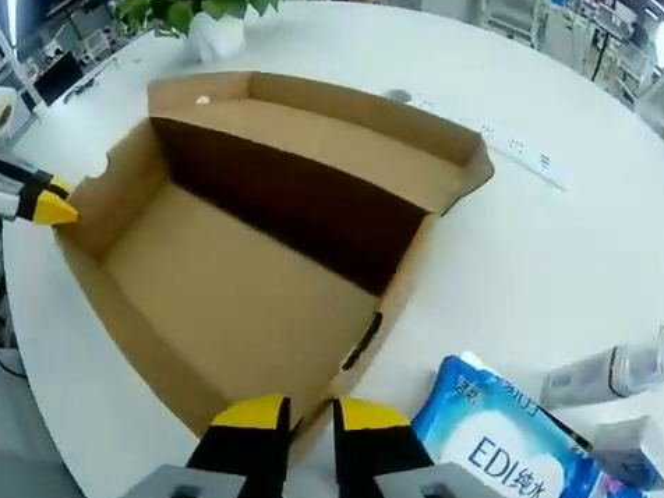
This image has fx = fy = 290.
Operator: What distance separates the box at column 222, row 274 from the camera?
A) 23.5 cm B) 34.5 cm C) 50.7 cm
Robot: A)
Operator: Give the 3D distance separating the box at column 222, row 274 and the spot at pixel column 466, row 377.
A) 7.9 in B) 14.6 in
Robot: A)
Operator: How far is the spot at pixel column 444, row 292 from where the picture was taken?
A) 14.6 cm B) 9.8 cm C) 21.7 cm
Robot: C)
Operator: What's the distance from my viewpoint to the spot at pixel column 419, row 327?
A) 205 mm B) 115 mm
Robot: A)
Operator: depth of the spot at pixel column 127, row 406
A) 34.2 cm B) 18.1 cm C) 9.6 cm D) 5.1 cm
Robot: B)
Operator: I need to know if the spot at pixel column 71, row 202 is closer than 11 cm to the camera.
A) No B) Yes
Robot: A)
